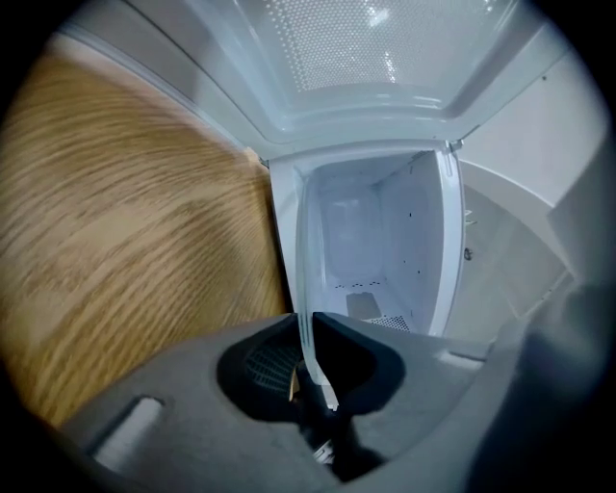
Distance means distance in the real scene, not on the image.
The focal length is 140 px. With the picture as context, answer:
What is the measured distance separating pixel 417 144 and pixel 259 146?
0.547 feet

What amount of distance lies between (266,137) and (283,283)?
184 millimetres

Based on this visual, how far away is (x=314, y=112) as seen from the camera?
0.09m

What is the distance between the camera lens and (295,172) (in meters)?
0.16

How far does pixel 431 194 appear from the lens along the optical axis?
0.488 ft

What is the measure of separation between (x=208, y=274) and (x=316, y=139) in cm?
14.4

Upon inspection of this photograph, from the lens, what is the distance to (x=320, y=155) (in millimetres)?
143

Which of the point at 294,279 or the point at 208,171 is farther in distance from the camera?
the point at 294,279

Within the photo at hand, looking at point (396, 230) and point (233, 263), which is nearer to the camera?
point (233, 263)

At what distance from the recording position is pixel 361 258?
41.4cm

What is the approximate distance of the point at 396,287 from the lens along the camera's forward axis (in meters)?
0.32

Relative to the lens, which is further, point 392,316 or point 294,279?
point 392,316

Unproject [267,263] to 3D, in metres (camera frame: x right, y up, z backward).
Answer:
(-0.048, -0.023, -0.172)

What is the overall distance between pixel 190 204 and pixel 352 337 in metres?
0.12

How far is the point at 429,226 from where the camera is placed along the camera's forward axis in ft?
0.55

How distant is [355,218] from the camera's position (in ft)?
1.30

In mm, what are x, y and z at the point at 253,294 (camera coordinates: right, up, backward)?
(-54, -50, -137)

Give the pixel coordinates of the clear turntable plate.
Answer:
(306, 280)
